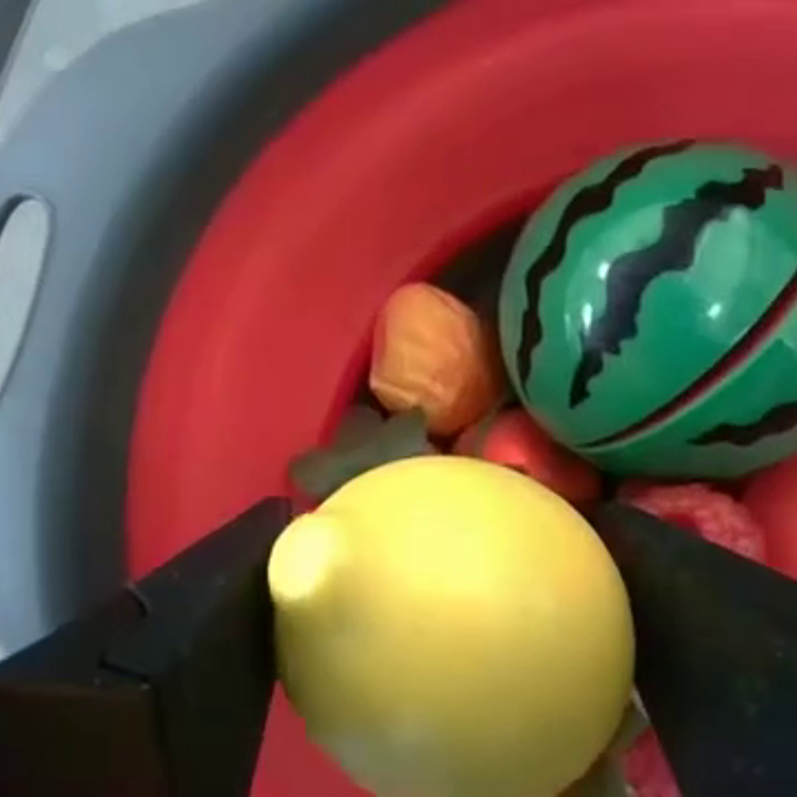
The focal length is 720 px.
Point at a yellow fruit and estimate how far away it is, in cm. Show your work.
Location: (448, 590)
Edges: (277, 626), (629, 626)
Apparent span = 629 - 277 = 352 px
Actual span ≈ 4.2 cm
Distance from the camera = focal length × actual span / apparent span = 720 × 4.2 / 352 = 8.6 cm
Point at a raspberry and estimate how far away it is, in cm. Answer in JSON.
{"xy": [694, 508], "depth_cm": 11.0}
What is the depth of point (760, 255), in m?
0.10
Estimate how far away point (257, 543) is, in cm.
8.9
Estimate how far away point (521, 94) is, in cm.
12.1
